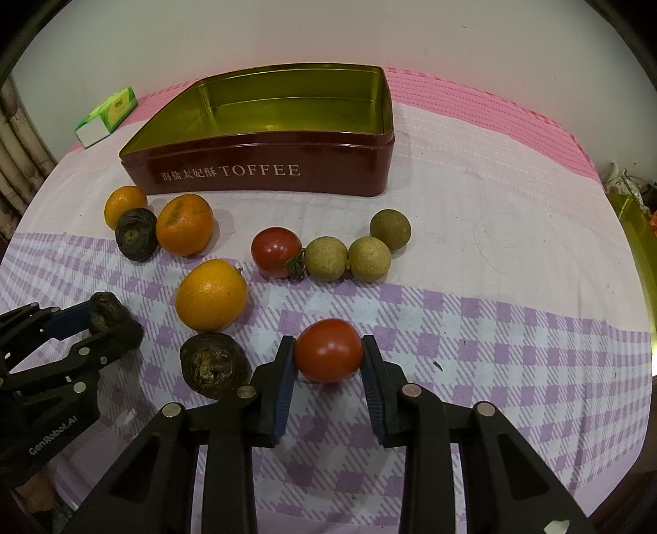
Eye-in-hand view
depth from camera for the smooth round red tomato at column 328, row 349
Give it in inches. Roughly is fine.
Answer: 4 inches.
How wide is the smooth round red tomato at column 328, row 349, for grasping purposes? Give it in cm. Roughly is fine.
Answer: 3 centimeters.
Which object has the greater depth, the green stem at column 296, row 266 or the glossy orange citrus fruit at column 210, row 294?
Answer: The green stem.
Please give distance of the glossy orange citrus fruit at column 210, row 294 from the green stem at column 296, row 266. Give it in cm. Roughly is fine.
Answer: 5 centimeters.
